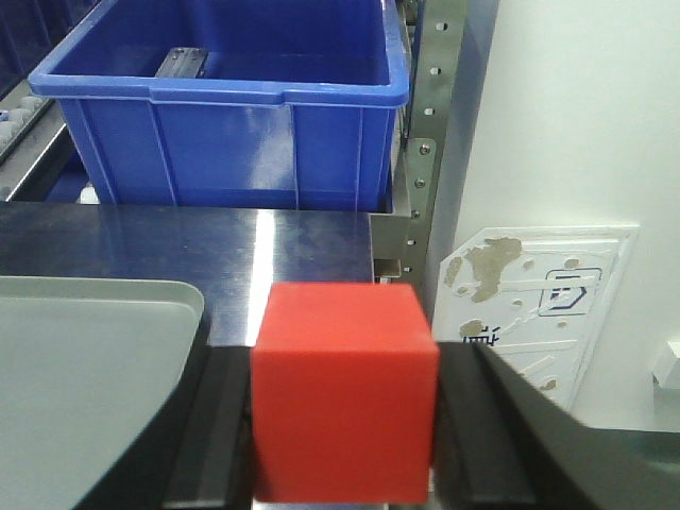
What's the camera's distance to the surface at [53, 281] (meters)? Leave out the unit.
0.424
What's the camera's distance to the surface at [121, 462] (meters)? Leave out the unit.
0.071
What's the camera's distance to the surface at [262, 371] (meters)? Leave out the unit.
0.084
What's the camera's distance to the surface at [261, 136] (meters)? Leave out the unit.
0.515
